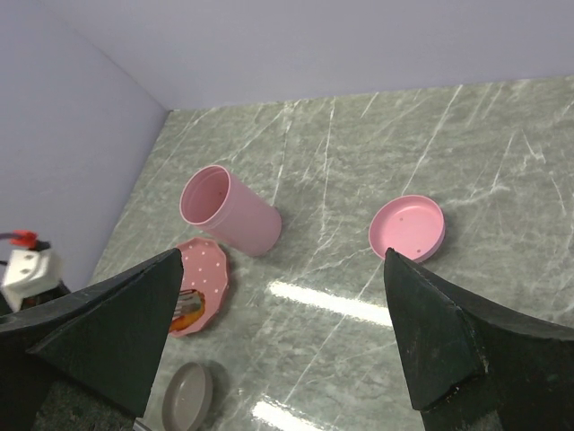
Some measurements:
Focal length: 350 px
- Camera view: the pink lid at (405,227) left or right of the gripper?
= right
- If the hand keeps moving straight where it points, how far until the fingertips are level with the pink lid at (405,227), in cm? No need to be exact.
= 25
